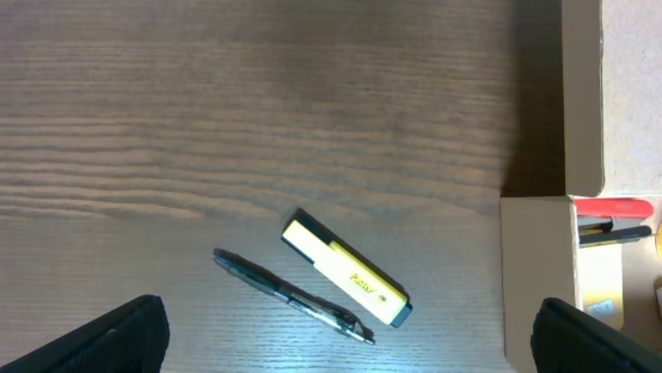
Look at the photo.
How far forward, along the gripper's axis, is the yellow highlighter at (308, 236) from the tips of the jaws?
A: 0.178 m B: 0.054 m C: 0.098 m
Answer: A
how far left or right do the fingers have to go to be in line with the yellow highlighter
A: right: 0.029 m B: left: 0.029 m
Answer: B
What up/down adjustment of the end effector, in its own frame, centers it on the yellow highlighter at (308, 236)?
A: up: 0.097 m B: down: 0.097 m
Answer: B
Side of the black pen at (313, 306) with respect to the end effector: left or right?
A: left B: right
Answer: A
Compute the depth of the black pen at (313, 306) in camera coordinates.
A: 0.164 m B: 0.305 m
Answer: B
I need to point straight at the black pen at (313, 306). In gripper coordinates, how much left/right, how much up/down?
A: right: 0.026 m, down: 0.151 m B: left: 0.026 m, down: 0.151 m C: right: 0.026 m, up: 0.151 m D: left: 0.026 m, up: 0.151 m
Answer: B
